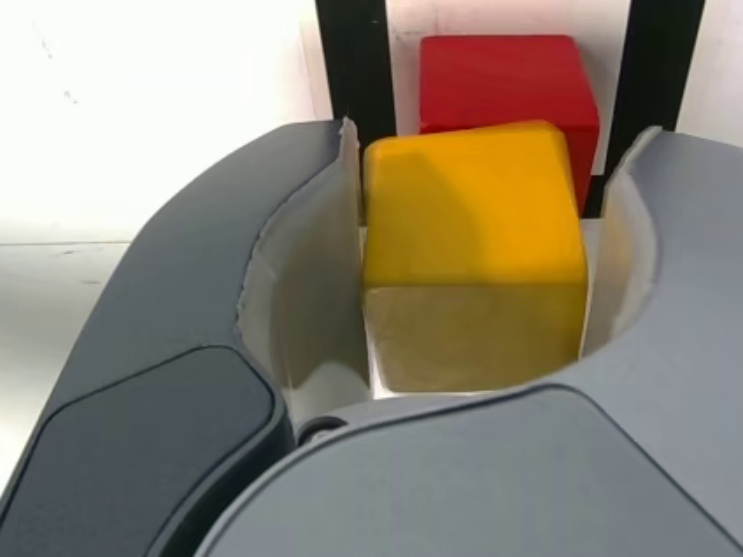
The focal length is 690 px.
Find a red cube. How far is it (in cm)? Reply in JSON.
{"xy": [509, 93], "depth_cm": 15.7}
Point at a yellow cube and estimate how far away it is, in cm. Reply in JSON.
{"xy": [474, 242], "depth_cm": 11.8}
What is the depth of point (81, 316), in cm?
27.1
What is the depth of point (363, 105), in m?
0.196
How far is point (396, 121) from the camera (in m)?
0.199
